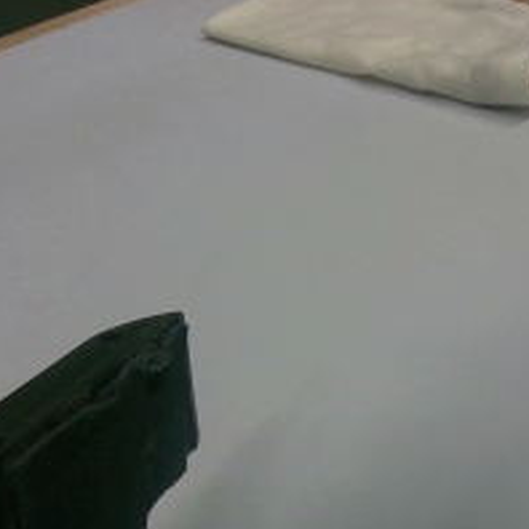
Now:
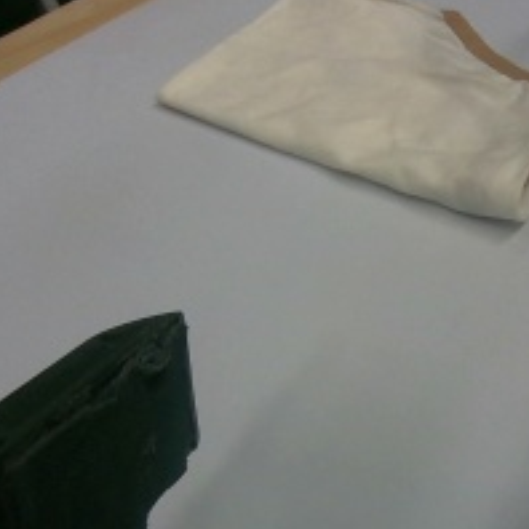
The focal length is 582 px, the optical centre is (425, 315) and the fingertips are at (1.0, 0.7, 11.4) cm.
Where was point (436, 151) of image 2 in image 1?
[455, 53]
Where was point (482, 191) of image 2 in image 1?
[494, 74]
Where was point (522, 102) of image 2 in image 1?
out of view
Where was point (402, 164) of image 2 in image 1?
[421, 61]
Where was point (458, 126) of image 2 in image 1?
[478, 37]
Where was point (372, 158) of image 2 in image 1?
[393, 61]
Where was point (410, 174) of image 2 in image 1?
[427, 68]
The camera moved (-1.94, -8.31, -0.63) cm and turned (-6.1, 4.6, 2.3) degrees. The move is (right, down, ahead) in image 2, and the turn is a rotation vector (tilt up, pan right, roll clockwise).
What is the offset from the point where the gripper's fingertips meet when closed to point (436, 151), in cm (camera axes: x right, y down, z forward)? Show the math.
Same point in image 1: (455, 53)
Lens distortion: small
Corrected for the turn = (455, 53) rotated by (6.1, -4.6, -2.3) degrees = (396, -26)
Disparity in y = -26 − 151 = -177 px
Pixels from centre = -26 − 315 = -341 px
Depth = (focal length × move down − pixels from centre × move ahead) / disparity = (582 × (-8.31) − (-341) × (-0.63)) / (-177) = (-4836.42 − 214.83) / (-177) = -5051.25 / (-177) = 28.5 cm
Right of the camera = (x − centre x) × depth / focal length = (436 − 425) × 28.5 / 582 = 0.5 cm
Down from the camera = (y − centre y) × depth / focal length = (151 − 315) × 28.5 / 582 = -8.0 cm
From the fingertips = (right, down, depth) − fingertips = (0.5, -8.0, 28.5) − (1.0, 0.7, 11.4) = (-0.5, -8.7, 17.1) cm
Would the fingertips close on that exact spot? no
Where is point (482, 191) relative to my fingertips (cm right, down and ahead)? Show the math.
Same point in image 1: (494, 74)
Lens distortion: small
Corrected for the turn = (494, 74) rotated by (6.1, -4.6, -2.3) degrees = (438, -2)
Disparity in y = -2 − 191 = -193 px
Pixels from centre = -2 − 315 = -317 px
Depth = (focal length × move down − pixels from centre × move ahead) / disparity = (582 × (-8.31) − (-317) × (-0.63)) / (-193) = (-4836.42 − 199.71) / (-193) = -5036.13 / (-193) = 26.1 cm
Right of the camera = (x − centre x) × depth / focal length = (482 − 425) × 26.1 / 582 = 2.6 cm
Down from the camera = (y − centre y) × depth / focal length = (191 − 315) × 26.1 / 582 = -5.6 cm
From the fingertips = (right, down, depth) − fingertips = (2.6, -5.6, 26.1) − (1.0, 0.7, 11.4) = (1.6, -6.3, 14.7) cm
Would the fingertips close on that exact spot? no
